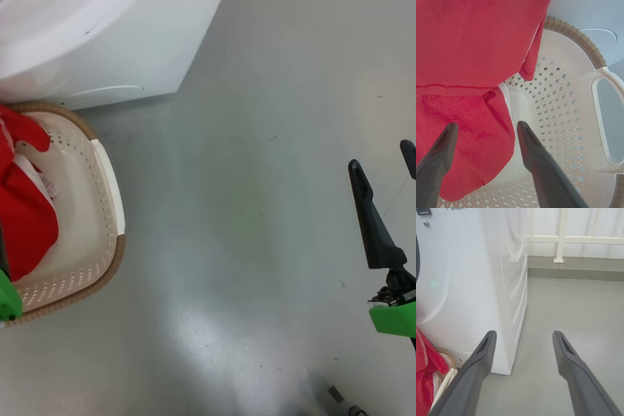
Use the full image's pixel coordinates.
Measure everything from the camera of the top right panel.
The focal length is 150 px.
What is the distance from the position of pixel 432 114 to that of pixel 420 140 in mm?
30

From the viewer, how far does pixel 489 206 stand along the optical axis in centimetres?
19.1

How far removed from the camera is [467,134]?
0.16 meters

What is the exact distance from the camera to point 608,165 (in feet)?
0.53

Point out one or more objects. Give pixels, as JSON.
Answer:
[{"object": "basket", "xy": [616, 115]}, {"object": "red clothes", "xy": [455, 48]}]

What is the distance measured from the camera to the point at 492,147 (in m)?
0.17

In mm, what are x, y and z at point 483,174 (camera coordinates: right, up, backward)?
(-43, -84, -172)

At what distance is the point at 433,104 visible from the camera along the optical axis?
0.491 ft

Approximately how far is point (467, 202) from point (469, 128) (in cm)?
11.0

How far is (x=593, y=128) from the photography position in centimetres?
17.9

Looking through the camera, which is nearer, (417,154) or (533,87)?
(417,154)

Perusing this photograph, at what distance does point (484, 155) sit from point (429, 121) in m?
0.07

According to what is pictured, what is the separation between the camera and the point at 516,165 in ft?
0.75

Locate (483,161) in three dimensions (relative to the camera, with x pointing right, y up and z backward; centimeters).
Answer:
(-4.3, -6.8, -17.1)

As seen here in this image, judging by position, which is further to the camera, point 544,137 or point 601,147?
point 544,137

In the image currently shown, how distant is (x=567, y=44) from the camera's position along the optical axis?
0.529ft

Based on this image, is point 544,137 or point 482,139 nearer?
point 482,139

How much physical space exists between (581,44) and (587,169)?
0.434 feet
